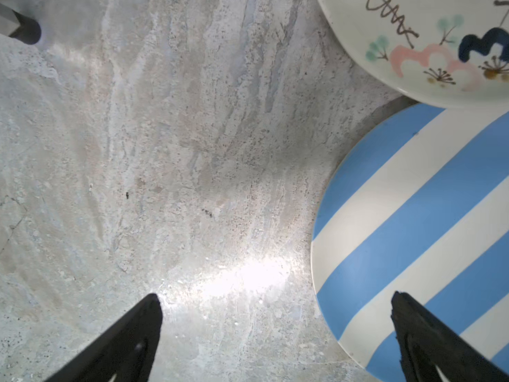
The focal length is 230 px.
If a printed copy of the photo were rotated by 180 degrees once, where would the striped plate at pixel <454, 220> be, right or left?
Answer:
left
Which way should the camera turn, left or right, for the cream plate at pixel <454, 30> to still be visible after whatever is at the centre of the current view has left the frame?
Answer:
right
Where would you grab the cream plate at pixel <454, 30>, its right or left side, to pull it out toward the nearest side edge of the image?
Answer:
right
